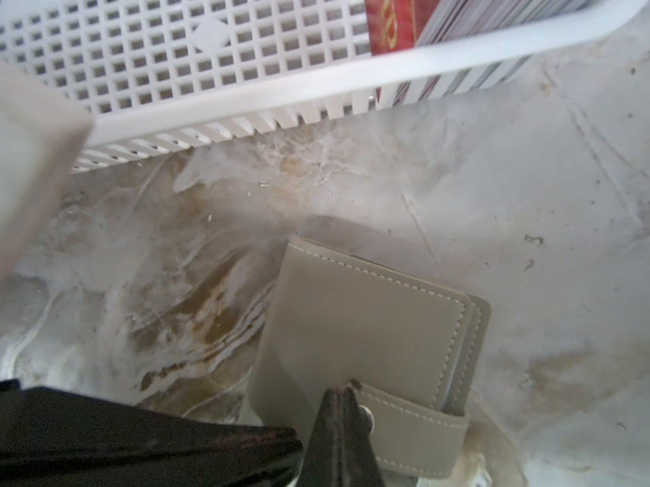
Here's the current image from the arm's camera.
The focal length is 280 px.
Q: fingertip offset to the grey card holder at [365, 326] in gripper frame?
Right by 9 millimeters; up by 19 millimeters; forward by 16 millimeters
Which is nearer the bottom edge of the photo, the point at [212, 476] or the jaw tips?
The point at [212, 476]
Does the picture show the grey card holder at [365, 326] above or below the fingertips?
Above
